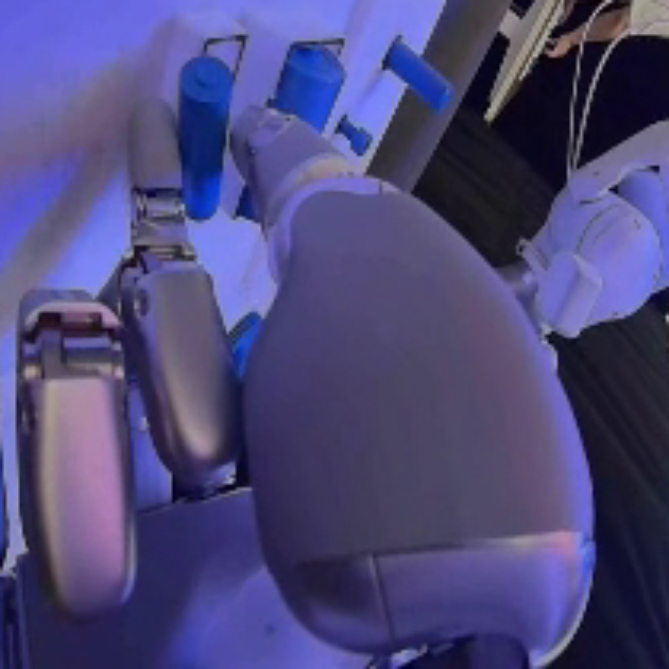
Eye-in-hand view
Hey, which is nearer the camera, the spot at <33, 192> or the spot at <23, 71>? -> The spot at <23, 71> is nearer.
Distance between the spot at <246, 87> and the spot at <100, 49> please -> Somewhere around 5.2 cm.
What's the length of the vector from the spot at <43, 259> to the spot at <36, 65>? -> 5.7 cm or so.
